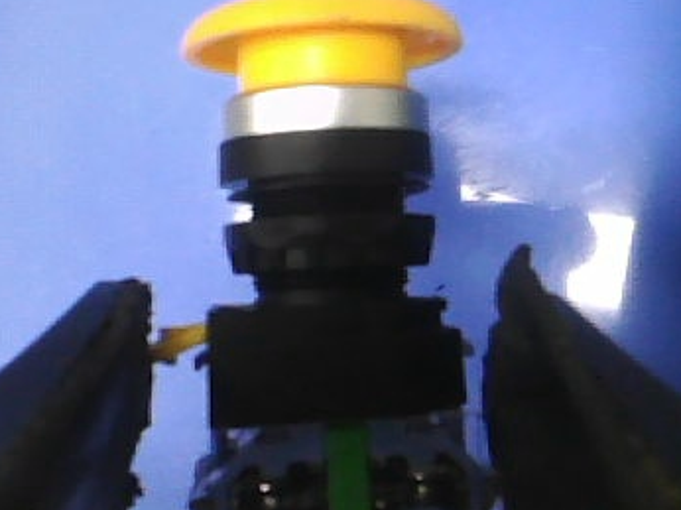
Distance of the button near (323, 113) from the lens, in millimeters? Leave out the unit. 115
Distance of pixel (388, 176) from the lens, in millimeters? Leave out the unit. 118
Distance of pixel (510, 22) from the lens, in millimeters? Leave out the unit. 185
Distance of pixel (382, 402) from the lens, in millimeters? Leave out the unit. 114
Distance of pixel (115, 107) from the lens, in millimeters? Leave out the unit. 200
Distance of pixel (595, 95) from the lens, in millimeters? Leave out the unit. 181
